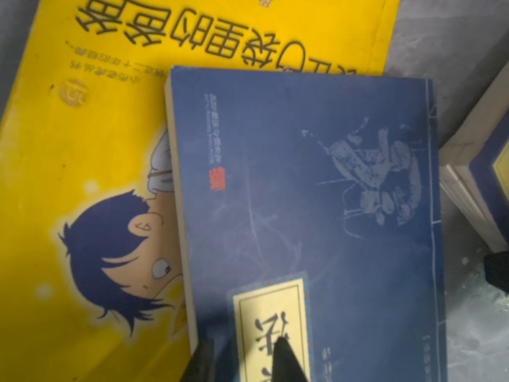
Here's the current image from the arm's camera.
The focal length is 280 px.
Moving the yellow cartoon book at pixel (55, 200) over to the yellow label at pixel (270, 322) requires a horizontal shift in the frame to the right.
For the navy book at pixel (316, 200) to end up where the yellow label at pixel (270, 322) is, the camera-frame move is 2cm to the left, 4cm down and 1cm back.
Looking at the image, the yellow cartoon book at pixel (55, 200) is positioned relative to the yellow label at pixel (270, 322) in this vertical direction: up.
